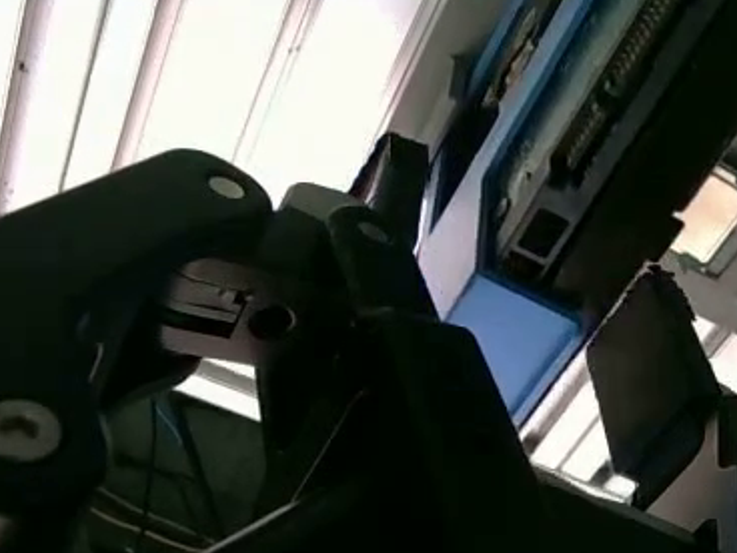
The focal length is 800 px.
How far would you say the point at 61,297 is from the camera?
0.262 ft

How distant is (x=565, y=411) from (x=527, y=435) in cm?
2.2

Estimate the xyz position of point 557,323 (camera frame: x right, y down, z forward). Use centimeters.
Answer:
(3.2, 0.8, 13.0)

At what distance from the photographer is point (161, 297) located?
0.100m

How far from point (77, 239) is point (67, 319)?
1.3 centimetres

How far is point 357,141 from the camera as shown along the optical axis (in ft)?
0.952

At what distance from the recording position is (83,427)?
2.68 inches

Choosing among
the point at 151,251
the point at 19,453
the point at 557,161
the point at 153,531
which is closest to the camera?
the point at 19,453

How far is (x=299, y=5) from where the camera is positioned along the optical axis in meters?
0.268

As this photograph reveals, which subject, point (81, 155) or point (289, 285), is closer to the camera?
point (289, 285)

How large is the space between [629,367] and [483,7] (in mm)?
155

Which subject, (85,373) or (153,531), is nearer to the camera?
(85,373)

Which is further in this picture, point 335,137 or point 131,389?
point 335,137

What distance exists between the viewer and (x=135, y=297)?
0.288ft

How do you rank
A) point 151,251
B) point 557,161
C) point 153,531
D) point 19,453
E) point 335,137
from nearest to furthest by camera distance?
point 19,453, point 151,251, point 557,161, point 335,137, point 153,531

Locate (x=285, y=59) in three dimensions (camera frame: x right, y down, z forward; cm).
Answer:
(-2.8, -7.4, 27.9)

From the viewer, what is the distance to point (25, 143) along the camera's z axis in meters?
0.311

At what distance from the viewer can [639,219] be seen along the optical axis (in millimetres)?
123

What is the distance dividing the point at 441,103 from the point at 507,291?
14.2 cm

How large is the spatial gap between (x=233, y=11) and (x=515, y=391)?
0.615 ft

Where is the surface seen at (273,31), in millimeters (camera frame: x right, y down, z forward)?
(-31, -83, 275)

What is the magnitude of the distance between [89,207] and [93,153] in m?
0.230

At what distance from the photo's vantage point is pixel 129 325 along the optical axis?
8.9 cm
